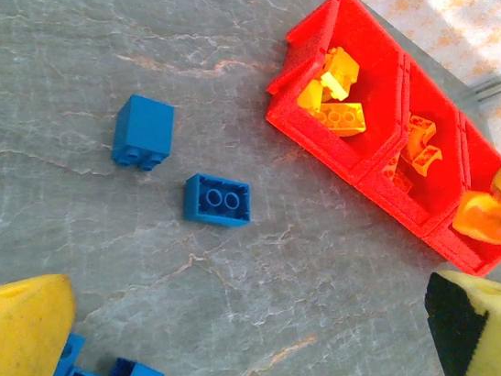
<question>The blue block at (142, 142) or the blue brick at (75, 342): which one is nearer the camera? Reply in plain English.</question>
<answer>The blue brick is closer to the camera.</answer>
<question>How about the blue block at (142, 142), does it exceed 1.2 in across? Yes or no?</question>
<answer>Yes</answer>
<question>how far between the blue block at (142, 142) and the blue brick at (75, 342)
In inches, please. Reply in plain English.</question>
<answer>Roughly 4.7 in in a straight line.</answer>
